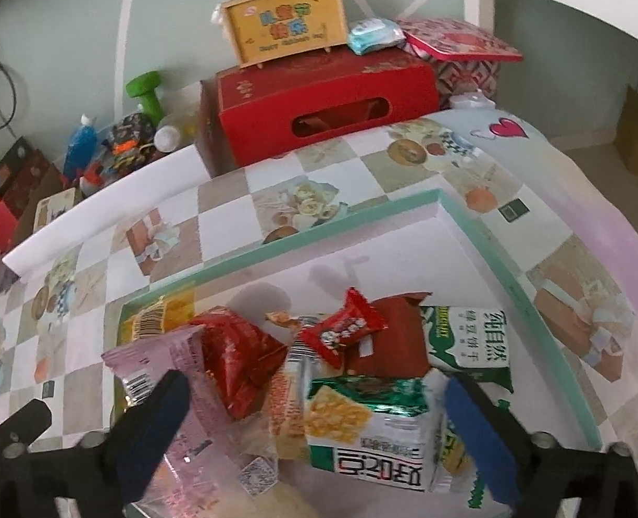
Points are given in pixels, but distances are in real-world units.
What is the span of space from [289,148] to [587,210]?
0.389 meters

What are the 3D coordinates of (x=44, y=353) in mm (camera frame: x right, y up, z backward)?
(-317, -102, -255)

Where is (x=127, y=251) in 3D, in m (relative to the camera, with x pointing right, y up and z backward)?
(-0.218, 0.011, -0.319)

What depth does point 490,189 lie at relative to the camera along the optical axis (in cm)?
26.8

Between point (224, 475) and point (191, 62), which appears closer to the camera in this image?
point (224, 475)

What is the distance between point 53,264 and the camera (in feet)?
1.122

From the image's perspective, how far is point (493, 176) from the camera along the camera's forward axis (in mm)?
273

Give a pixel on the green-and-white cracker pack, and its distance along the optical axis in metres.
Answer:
[370, 439], 0.120 metres

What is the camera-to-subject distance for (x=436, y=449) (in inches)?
4.47

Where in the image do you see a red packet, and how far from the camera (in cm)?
[245, 356], 17.7 cm

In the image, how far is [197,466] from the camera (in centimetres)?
12.2

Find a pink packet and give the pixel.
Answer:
(164, 364)

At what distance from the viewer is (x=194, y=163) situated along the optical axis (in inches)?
14.92

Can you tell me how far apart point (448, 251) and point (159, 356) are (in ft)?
0.719

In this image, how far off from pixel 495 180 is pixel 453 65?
34.8cm

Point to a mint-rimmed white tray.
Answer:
[515,278]

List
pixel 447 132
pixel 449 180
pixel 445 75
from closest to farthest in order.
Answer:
pixel 449 180, pixel 447 132, pixel 445 75

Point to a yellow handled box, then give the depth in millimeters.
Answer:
(286, 25), 448 millimeters

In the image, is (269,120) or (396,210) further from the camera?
(269,120)

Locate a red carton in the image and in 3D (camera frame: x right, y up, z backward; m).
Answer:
[325, 106], at (0.010, 0.221, -0.425)

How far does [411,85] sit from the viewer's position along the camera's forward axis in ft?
1.407

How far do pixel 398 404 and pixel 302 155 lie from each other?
30.6 cm

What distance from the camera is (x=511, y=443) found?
6.0 centimetres
